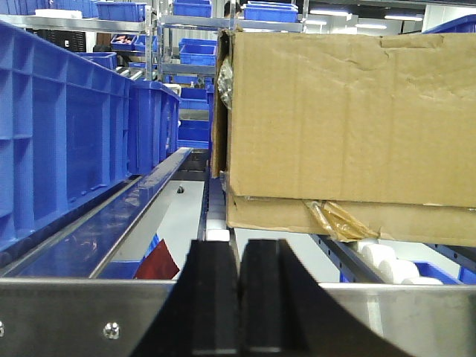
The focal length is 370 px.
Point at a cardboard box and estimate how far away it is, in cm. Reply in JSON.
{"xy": [359, 122], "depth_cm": 33.6}
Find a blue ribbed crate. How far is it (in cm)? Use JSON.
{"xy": [65, 109], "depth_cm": 34.8}
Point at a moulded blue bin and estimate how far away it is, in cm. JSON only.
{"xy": [465, 24], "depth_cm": 37.9}
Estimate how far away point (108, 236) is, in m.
0.280
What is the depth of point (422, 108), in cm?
33.2
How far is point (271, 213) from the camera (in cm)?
35.8
